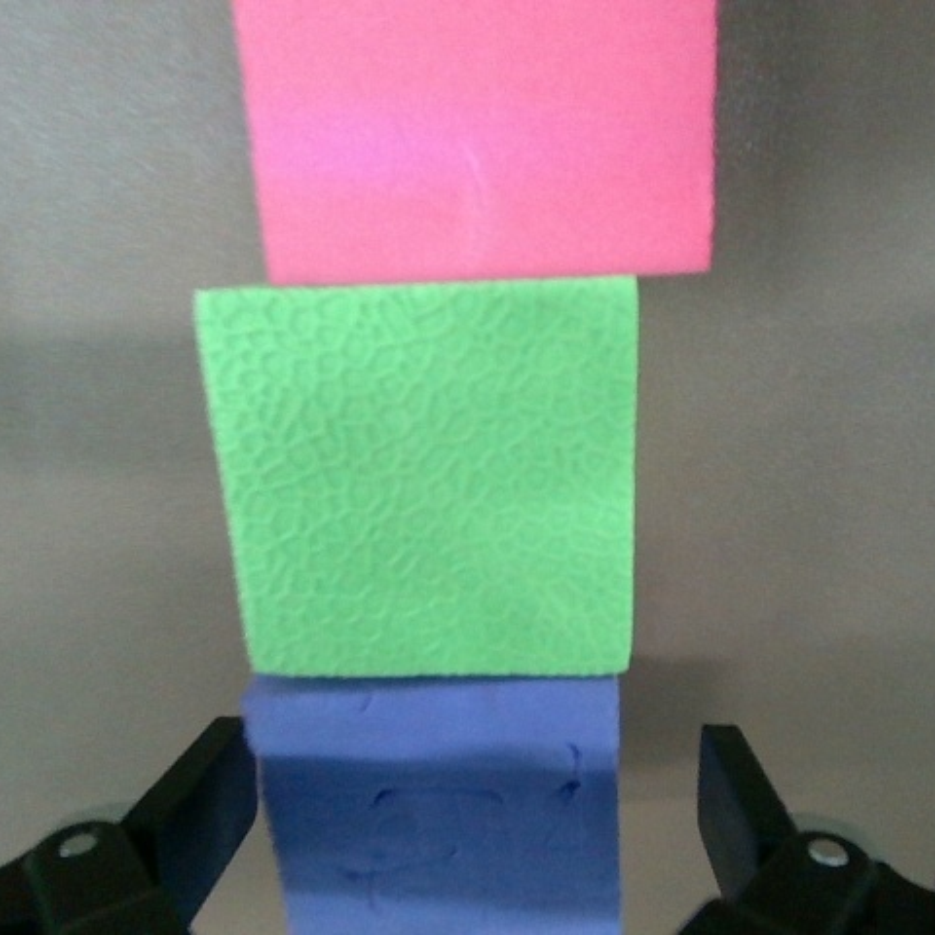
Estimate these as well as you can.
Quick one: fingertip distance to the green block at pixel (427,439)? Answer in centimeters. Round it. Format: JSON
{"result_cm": 9}
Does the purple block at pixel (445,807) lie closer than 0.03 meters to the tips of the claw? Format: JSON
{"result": false}
